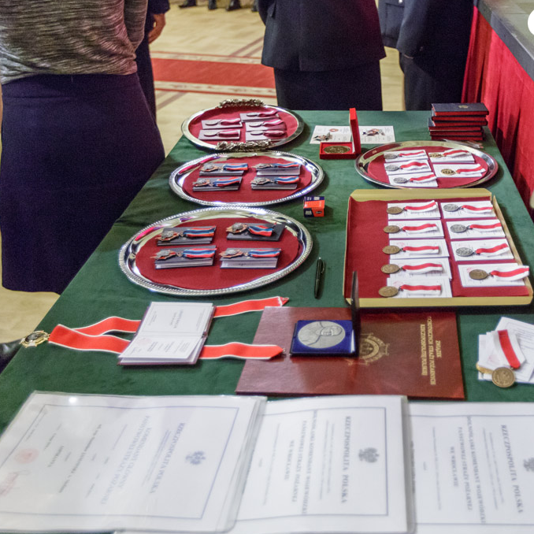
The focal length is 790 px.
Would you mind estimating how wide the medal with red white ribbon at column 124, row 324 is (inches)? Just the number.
1.9
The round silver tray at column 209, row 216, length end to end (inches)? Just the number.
12.0
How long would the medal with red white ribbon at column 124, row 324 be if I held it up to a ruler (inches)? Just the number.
13.3
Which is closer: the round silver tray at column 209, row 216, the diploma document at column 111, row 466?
diploma document
